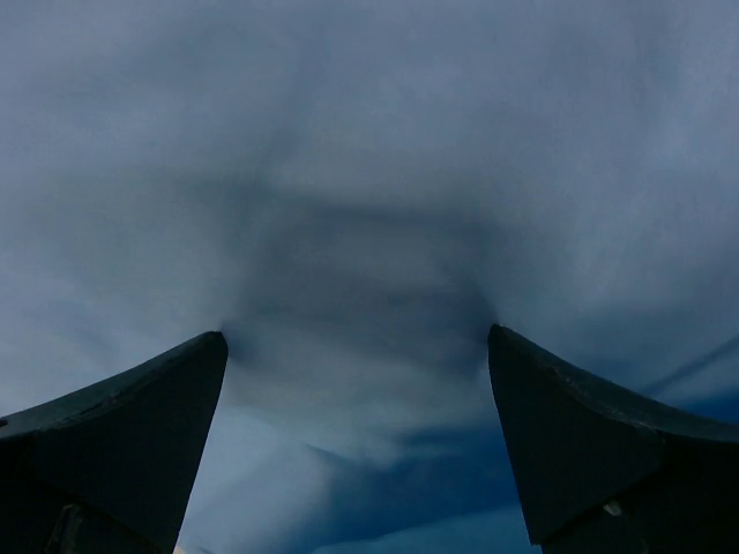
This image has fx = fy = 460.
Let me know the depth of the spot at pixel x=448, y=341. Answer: 6.2 in
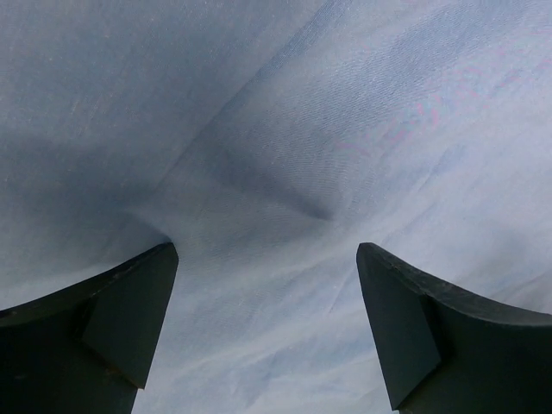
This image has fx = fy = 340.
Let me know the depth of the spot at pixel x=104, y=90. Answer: 4.3 in
